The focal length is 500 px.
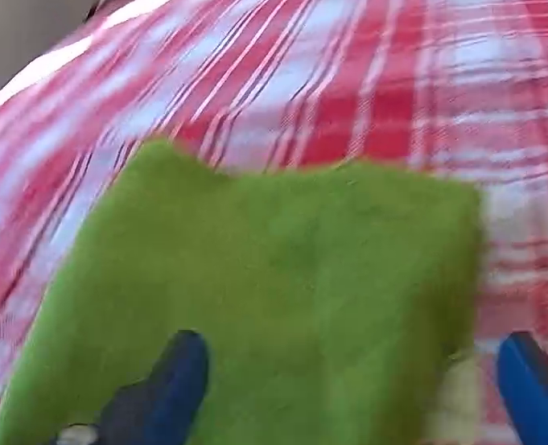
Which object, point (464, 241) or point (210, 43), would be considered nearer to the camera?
point (464, 241)

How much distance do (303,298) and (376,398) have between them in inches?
2.22

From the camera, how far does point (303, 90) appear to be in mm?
396

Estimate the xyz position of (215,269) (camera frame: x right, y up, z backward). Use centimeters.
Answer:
(-2.6, -2.1, -22.0)

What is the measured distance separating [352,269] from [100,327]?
0.109 m

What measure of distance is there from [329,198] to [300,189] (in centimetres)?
2.0

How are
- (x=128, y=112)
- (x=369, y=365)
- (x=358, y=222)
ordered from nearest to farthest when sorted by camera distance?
(x=369, y=365) → (x=358, y=222) → (x=128, y=112)

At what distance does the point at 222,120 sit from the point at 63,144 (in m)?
0.243

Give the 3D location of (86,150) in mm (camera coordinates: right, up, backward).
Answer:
(-197, 72, -486)

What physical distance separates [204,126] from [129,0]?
1045 mm

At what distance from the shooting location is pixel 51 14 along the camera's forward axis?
2041 mm

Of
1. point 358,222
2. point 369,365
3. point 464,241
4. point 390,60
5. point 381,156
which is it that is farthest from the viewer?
point 390,60

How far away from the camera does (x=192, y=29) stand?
713 mm

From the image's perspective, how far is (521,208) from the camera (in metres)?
0.223

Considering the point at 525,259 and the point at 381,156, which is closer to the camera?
the point at 525,259

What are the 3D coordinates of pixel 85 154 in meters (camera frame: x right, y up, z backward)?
(-0.195, 0.068, -0.480)

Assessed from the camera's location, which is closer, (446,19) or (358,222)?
(358,222)

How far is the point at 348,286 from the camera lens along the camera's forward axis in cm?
18.3

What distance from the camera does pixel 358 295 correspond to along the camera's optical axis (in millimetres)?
177

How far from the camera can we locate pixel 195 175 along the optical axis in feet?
0.936

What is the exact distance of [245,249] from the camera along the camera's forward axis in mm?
224

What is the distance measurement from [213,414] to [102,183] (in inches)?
11.83

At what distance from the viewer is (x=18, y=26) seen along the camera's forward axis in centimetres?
190.6
